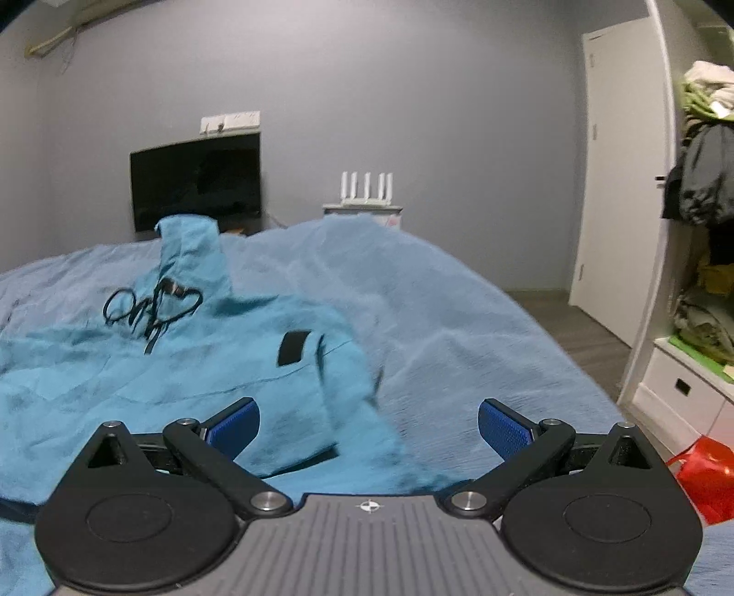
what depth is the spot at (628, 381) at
Maybe 1.26 m.
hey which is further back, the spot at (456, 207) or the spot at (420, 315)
Looks like the spot at (456, 207).
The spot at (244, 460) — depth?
I'd estimate 0.25 m.
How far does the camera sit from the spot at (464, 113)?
Maybe 2.00 m.
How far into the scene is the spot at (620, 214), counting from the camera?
Looks like 1.87 m.
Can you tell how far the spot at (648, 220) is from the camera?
It's about 1.61 m away.
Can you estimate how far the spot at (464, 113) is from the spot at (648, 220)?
Approximately 1.44 m.
